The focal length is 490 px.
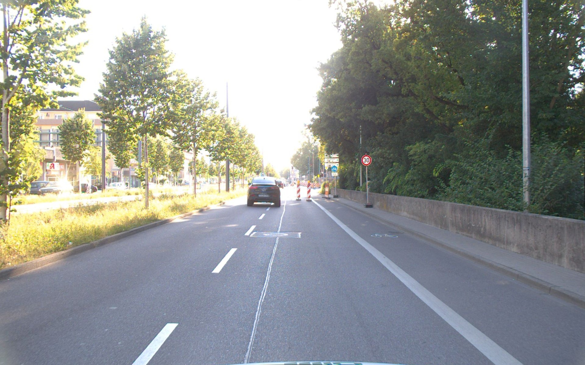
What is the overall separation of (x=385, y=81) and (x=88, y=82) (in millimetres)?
24322

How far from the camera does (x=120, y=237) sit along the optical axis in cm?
1220

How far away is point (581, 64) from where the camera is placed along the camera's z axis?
13.1 m

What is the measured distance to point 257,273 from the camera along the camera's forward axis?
8313 mm

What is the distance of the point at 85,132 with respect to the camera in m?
39.2

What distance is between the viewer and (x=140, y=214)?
17.3 m

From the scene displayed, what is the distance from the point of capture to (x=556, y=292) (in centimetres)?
700

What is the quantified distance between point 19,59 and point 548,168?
453 inches

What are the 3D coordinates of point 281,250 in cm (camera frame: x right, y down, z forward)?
(-34, 153, 1108)

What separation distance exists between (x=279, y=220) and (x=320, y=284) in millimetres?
12506

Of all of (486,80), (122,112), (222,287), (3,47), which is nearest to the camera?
(222,287)

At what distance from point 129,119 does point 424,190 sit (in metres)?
12.7

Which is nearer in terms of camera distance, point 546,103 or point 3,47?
point 3,47

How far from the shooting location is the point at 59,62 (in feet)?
33.3

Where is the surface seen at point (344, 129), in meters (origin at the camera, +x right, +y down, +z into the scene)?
(3.90, -3.91, 40.53)

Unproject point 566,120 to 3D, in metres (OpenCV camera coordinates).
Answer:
(7.57, -1.57, 13.82)

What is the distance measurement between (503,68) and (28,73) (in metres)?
12.4

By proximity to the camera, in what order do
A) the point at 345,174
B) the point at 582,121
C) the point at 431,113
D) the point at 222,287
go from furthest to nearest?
the point at 345,174
the point at 431,113
the point at 582,121
the point at 222,287

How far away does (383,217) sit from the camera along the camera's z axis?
68.2 ft

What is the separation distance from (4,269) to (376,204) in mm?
21618

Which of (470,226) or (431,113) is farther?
(431,113)

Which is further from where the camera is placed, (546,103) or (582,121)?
(546,103)

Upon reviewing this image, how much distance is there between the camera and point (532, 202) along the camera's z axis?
11.4 metres
